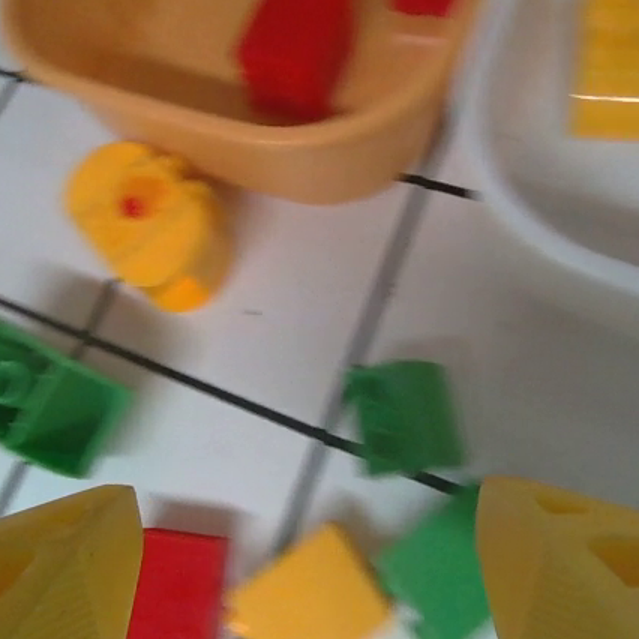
### Would an arrow drawn from the gripper pointing toward the studs-up yellow brick at (627,93) aim to the right or left?
right

### Where should a robot be, left or right of the studs-up yellow brick at (627,93), to push it away from the side edge of the picture it's nearest?
right

